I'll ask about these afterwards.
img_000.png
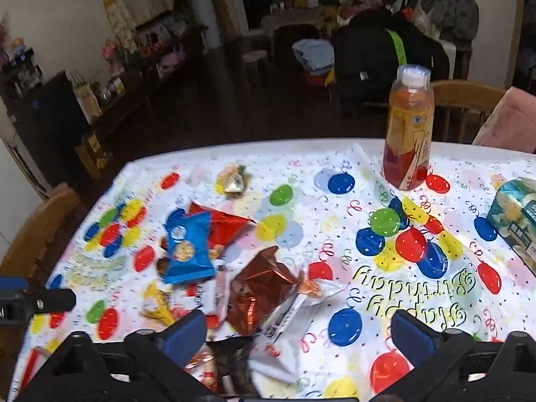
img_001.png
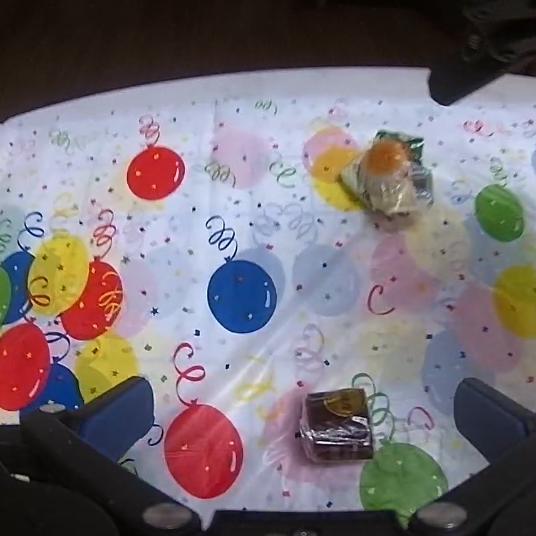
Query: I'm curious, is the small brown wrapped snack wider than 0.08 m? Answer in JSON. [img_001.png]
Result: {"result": false}
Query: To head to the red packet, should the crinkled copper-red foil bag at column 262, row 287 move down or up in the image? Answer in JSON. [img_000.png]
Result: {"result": "up"}
